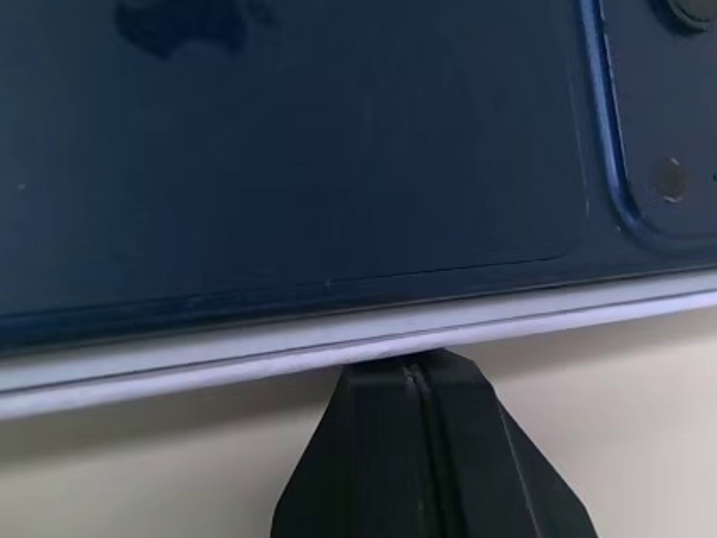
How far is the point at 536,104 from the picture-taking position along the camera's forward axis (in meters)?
0.101

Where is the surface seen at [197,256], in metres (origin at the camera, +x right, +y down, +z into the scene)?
(-0.019, -0.001, 0.077)

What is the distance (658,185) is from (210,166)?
0.234 feet

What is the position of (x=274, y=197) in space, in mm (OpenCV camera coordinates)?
(-10, -9, 82)

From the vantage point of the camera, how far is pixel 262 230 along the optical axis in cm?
8.1

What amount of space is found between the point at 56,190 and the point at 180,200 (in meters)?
0.013

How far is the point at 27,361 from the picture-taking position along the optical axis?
0.240ft

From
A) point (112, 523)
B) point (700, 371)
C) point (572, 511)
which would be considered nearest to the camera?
point (572, 511)

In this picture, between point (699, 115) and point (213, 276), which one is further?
point (699, 115)

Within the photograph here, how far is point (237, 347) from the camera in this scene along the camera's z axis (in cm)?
8.2

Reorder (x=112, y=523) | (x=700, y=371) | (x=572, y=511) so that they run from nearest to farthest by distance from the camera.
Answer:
(x=572, y=511) → (x=112, y=523) → (x=700, y=371)

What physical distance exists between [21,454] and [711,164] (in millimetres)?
115

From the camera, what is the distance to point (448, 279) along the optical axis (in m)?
0.089

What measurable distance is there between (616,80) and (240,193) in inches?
2.51

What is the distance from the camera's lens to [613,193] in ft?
0.345

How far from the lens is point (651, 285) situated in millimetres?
113

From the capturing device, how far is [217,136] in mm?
81

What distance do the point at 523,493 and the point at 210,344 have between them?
0.131 feet

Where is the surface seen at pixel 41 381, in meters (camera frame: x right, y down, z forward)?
(-0.036, 0.013, 0.074)

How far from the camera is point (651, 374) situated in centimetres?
12.3

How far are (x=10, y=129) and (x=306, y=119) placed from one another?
0.034 meters

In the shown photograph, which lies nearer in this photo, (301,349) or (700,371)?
(301,349)

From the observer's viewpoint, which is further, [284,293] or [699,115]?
[699,115]
